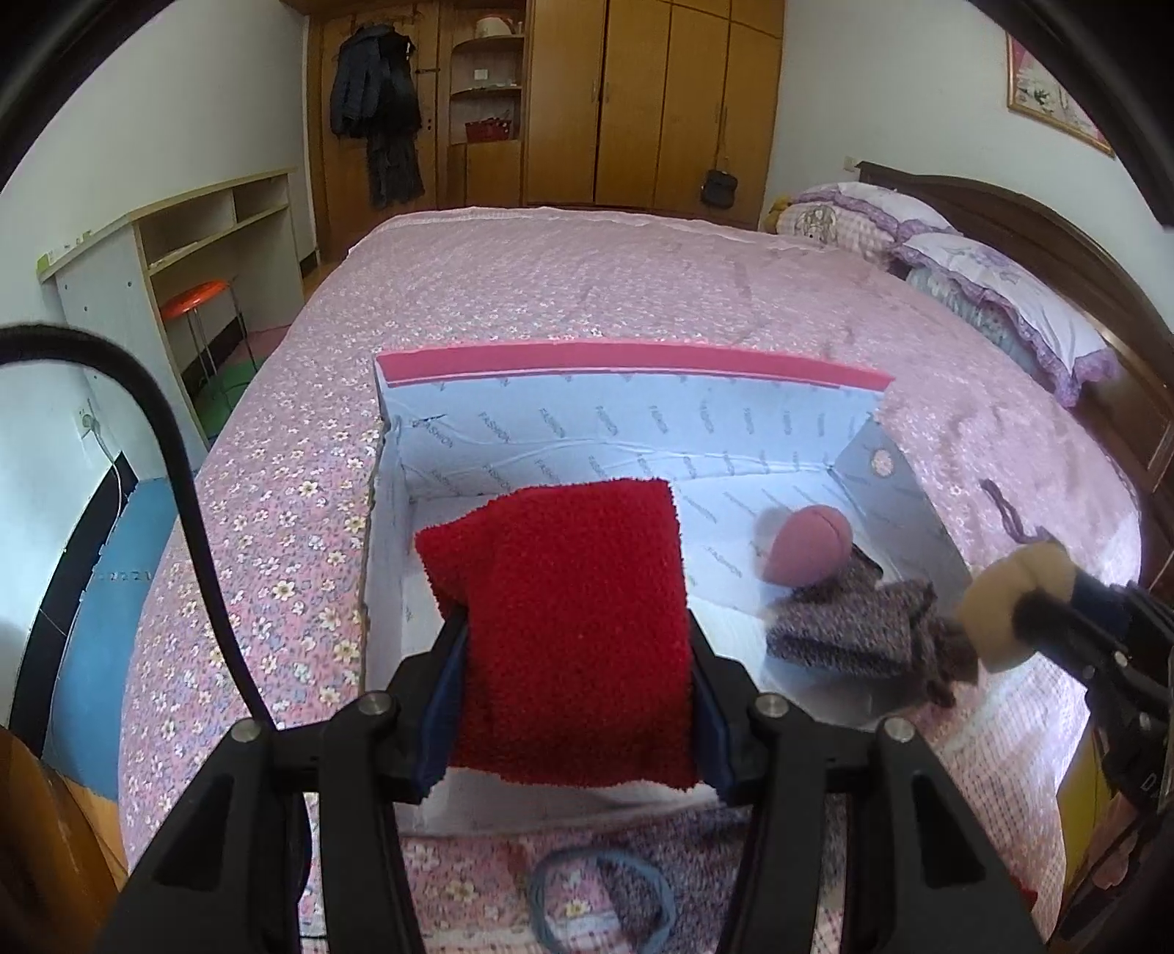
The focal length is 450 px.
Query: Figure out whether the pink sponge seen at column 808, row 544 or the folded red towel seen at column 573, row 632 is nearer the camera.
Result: Out of the folded red towel seen at column 573, row 632 and the pink sponge seen at column 808, row 544, closest to the camera is the folded red towel.
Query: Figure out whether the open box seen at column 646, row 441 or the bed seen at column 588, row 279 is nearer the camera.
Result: Out of the bed seen at column 588, row 279 and the open box seen at column 646, row 441, closest to the camera is the open box.
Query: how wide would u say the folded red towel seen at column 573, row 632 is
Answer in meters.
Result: Width-wise, the folded red towel seen at column 573, row 632 comes in at 0.049 meters.
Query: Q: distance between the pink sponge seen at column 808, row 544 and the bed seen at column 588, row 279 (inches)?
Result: The distance separating the pink sponge seen at column 808, row 544 and the bed seen at column 588, row 279 is roughly 19.0 inches.
